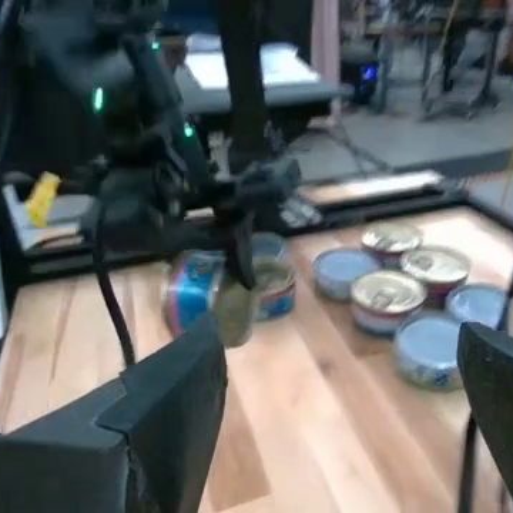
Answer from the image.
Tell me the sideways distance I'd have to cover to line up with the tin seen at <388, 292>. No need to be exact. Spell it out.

Right: eight centimetres.

